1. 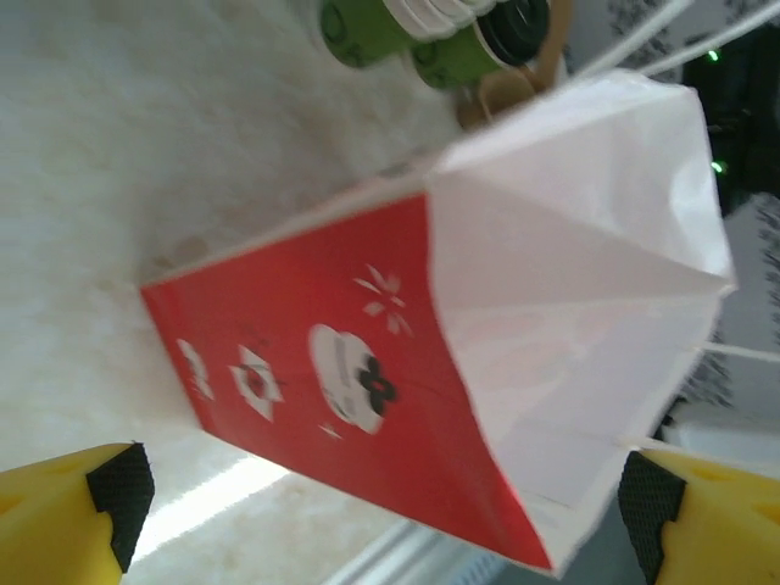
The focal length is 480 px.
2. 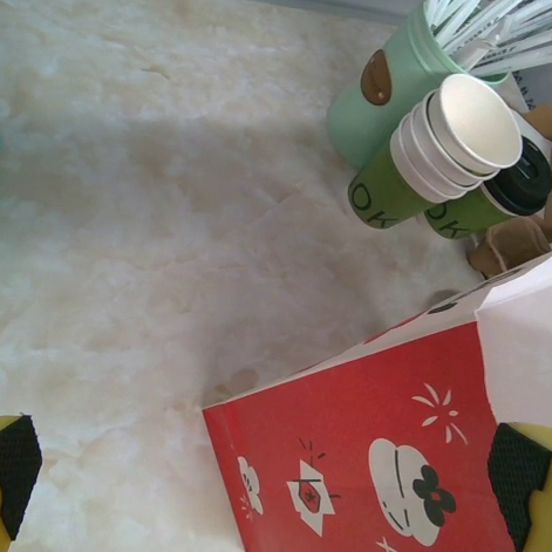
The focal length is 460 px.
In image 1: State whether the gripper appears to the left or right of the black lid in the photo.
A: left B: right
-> A
